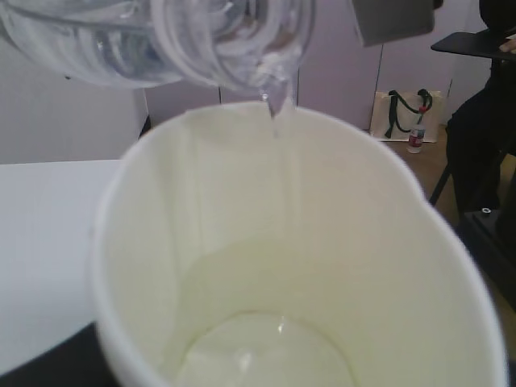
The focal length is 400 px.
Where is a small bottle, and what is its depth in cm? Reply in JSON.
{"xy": [416, 137], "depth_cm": 194.7}
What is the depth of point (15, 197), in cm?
41.8
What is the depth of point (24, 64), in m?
0.912
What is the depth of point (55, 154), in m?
1.045
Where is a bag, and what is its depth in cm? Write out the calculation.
Position in the image: (397, 112)
Endpoints: (372, 113), (441, 116)
Size in the image = √((441 − 372)² + (116 − 113)²) = 69 px
Actual size ≈ 33.6 cm
Depth = focal length × actual size / size in the image = 400 × 33.6 / 69 = 194.8 cm
